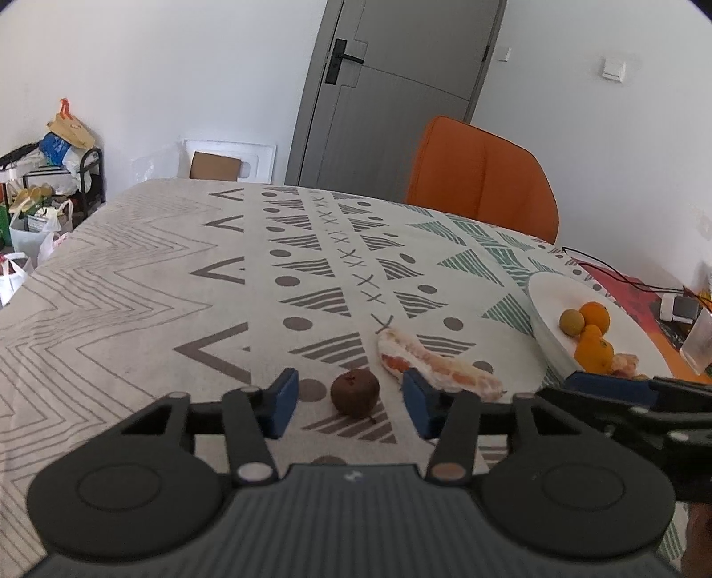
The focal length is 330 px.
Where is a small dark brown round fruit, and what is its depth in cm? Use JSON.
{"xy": [354, 390], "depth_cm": 16.1}
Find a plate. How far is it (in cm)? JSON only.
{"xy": [555, 294], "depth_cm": 30.2}
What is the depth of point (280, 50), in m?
1.171
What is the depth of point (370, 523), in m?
0.046
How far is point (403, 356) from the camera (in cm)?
19.2
